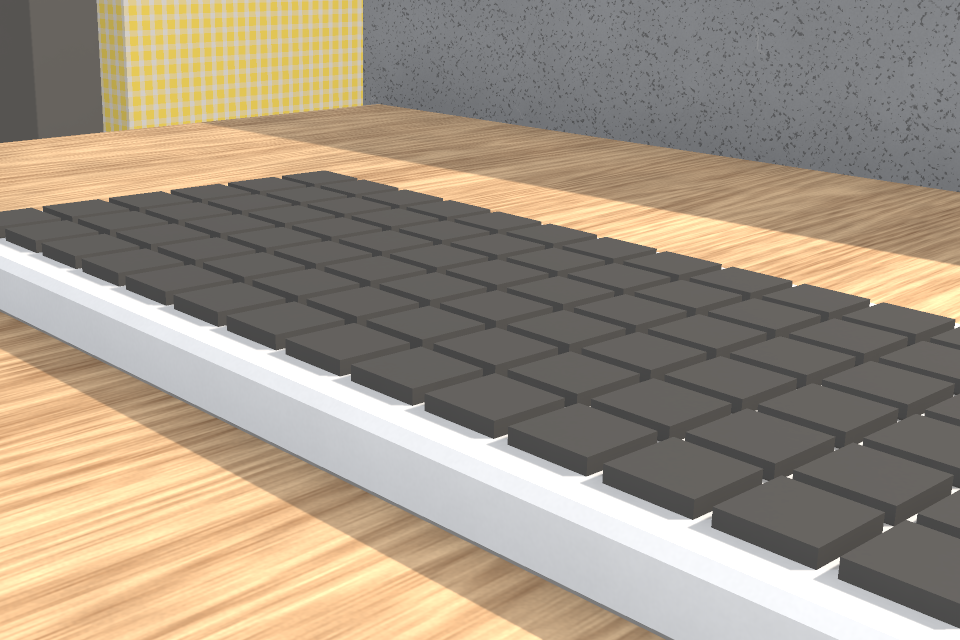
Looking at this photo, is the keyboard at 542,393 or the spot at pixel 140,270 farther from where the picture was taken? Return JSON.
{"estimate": "spot at pixel 140,270"}
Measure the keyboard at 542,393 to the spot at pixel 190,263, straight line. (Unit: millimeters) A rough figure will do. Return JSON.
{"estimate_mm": 112}
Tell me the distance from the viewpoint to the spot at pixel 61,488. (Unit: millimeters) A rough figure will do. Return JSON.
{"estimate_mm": 213}
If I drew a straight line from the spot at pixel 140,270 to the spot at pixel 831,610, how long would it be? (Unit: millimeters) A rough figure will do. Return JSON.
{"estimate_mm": 178}
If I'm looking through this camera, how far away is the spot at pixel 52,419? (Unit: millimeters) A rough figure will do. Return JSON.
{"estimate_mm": 242}
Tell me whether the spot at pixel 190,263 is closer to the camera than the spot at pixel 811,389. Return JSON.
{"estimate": false}
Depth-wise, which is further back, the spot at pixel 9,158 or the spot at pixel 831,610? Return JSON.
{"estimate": "spot at pixel 9,158"}
